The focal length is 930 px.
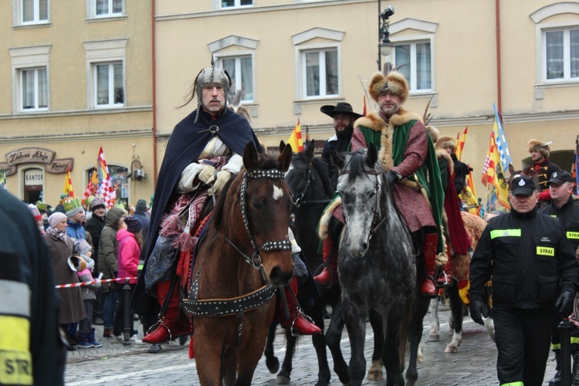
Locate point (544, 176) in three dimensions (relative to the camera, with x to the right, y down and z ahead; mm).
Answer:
(3683, -240, 13484)

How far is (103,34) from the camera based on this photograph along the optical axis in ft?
113

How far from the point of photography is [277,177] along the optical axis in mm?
6039

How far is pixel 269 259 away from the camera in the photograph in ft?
18.9

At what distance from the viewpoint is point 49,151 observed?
35.2 metres

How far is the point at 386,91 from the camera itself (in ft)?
31.9

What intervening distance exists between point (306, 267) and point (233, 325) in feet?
4.64

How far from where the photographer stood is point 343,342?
13609mm

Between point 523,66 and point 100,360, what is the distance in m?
19.9

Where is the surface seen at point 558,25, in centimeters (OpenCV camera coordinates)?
(826, -515, 2867)

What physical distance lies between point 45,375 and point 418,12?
1136 inches

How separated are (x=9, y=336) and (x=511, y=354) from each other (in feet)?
18.8

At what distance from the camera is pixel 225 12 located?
32656mm

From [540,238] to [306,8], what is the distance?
24917 mm

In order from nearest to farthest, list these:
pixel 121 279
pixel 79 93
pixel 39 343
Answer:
pixel 39 343 < pixel 121 279 < pixel 79 93

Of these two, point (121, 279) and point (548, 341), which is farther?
point (121, 279)

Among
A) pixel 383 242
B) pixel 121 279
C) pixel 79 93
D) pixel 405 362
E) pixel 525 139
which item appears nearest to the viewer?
pixel 383 242

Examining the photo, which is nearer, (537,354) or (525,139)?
(537,354)

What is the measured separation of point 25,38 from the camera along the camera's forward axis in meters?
35.3

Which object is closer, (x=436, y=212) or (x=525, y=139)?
(x=436, y=212)

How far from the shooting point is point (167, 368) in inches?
462

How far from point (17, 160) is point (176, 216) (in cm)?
3013

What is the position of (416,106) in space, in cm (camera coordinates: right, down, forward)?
(418, -286, 3075)
